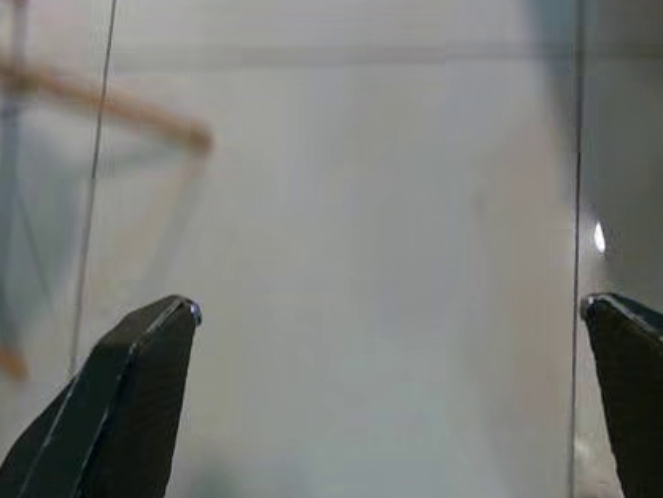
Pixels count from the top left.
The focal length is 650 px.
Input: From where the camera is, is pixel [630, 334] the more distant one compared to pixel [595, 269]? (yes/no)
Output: no
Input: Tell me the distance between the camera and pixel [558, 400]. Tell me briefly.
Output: Looks like 65.8 centimeters.
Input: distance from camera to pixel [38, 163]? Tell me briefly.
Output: 89.0 centimeters from the camera.
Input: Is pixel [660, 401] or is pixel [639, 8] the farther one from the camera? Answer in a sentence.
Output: Pixel [639, 8] is the farther one.
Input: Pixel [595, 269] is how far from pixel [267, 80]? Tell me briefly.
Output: ~44.9 centimeters
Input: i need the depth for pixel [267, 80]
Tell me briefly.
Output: Close to 82.2 centimeters.
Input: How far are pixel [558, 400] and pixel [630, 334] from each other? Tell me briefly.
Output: roughly 61.1 centimeters
